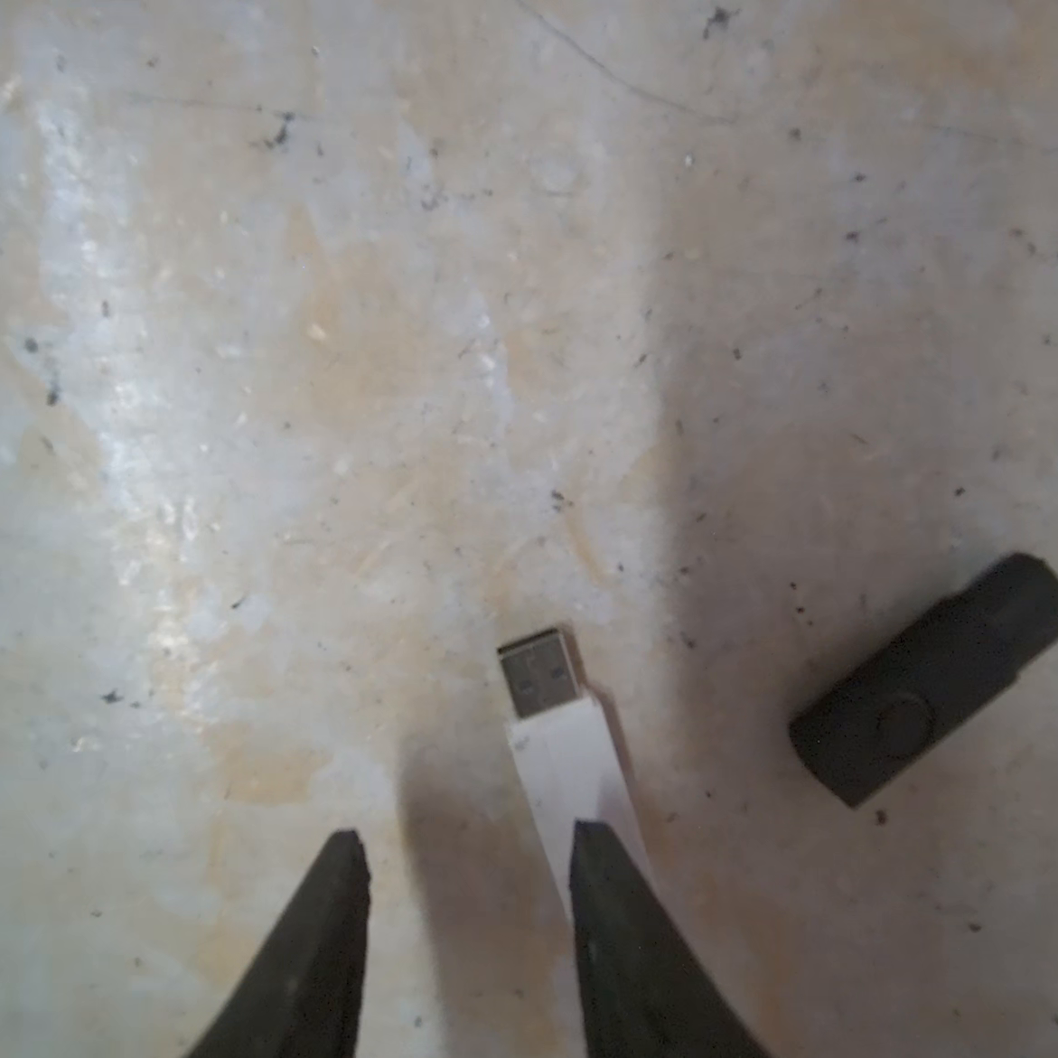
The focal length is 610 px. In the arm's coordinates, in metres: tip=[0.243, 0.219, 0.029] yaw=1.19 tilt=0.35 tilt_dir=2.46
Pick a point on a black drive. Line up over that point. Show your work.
Black drive: at (931, 675)
Spot straight below the gripper: (454, 800)
Offset right in the picture ≈ 0.085 m
Offset up in the picture ≈ 0.025 m
Picture right, in the arm's axes = (cos(yaw), sin(yaw)) = (cos(1.19), sin(1.19)) = (0.372, 0.928)
Picture up, in the arm's axes = (-sin(yaw), cos(yaw)) = (-0.928, 0.372)
Move = offset right × picture right + offset up × picture up = 0.085 × (0.372, 0.928) + 0.025 × (-0.928, 0.372) = (0.008, 0.088) m
Goal = tip + move = (0.243, 0.219) + (0.008, 0.088) = (0.251, 0.307) m
Length of the move = √(0.008² + 0.088²) = 0.088 m
Lined up before moving (within 0.02 m)? 0.088 ≥ 0.02, so no
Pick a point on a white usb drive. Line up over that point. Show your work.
White usb drive: at (566, 761)
Spot straight below the gripper: (454, 800)
Offset right in the picture ≈ 0.020 m
Offset up in the picture ≈ 0.009 m
Picture right, in the arm's axes = (cos(yaw), sin(yaw)) = (cos(1.19), sin(1.19)) = (0.372, 0.928)
Picture up, in the arm's axes = (-sin(yaw), cos(yaw)) = (-0.928, 0.372)
Move = offset right × picture right + offset up × picture up = 0.020 × (0.372, 0.928) + 0.009 × (-0.928, 0.372) = (-0.001, 0.022) m
Goal = tip + move = (0.243, 0.219) + (-0.001, 0.022) = (0.242, 0.241) m
Length of the move = √((-0.001)² + 0.022²) = 0.022 m
Lined up before moving (within 0.02 m)? 0.022 ≥ 0.02, so no
